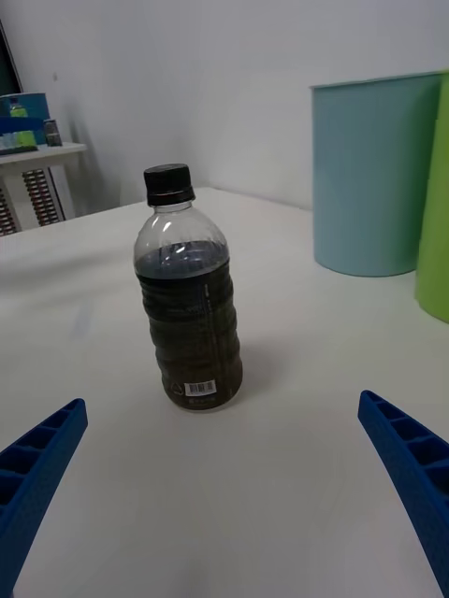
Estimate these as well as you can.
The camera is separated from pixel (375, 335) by 357 millimeters.
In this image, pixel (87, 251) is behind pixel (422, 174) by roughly 273 millimeters.
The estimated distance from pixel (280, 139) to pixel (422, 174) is 410 millimeters.
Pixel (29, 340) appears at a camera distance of 419 millimeters.
